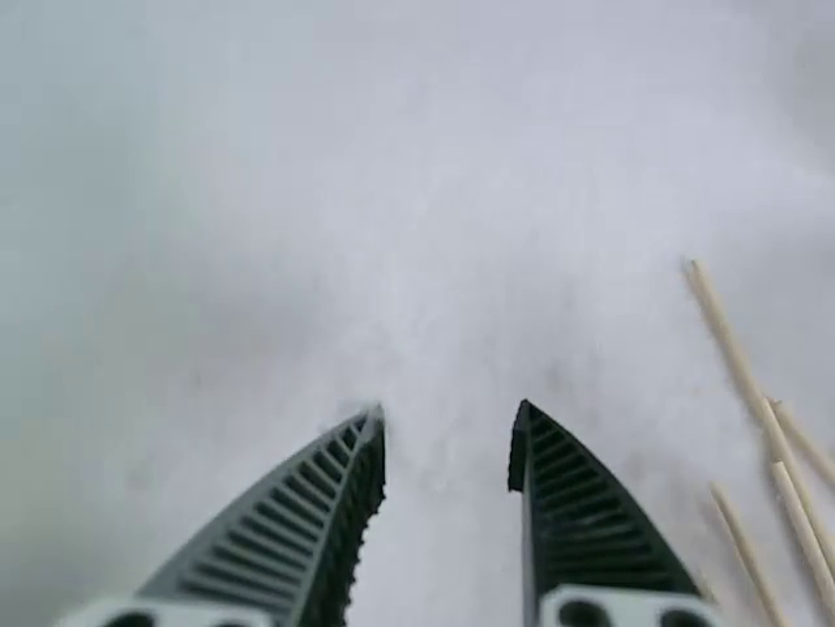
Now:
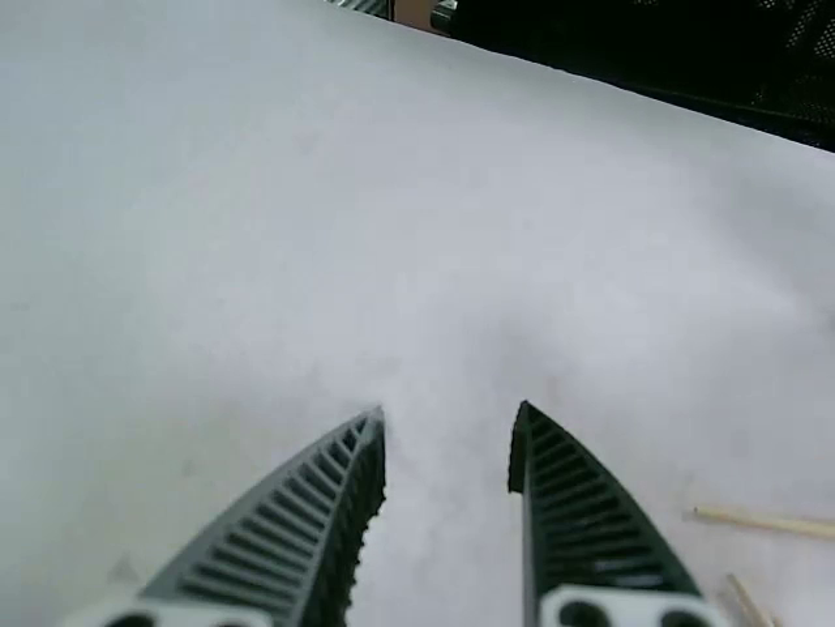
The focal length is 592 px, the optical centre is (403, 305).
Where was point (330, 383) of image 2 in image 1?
[334, 285]
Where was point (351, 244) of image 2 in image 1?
[356, 121]
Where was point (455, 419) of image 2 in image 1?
[463, 325]
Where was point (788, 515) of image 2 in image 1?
[789, 424]
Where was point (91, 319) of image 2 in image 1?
[80, 211]
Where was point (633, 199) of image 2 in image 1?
[683, 59]
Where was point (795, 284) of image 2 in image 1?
out of view
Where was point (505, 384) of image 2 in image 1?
[517, 287]
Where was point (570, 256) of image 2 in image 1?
[602, 135]
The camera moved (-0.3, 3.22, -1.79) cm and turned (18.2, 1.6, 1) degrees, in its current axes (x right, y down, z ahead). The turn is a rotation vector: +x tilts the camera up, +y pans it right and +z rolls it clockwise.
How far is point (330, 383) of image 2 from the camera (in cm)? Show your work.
Match in image 1: (334, 285)
Lens distortion: small
Corrected for the turn = (334, 285) rotated by (-18.2, -1.6, -1) degrees = (315, 479)
Disparity in y = 479 - 383 = 96 px
Pixels from centre = 479 - 305 = 174 px
Depth = (focal length * move down - pixels from centre * move ahead) / disparity = (592 * 3.22 - 174 * (-1.79)) / 96 = (1906.24 - (-311.46)) / 96 = 2217.7 / 96 = 23.1 cm
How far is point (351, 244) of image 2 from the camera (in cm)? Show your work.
Match in image 1: (356, 121)
Lens distortion: small
Corrected for the turn = (356, 121) rotated by (-18.2, -1.6, -1) degrees = (340, 315)
Disparity in y = 315 - 244 = 71 px
Pixels from centre = 315 - 305 = 10 px
Depth = (focal length * move down - pixels from centre * move ahead) / disparity = (592 * 3.22 - 10 * (-1.79)) / 71 = (1906.24 - (-17.9)) / 71 = 1924.14 / 71 = 27.1 cm
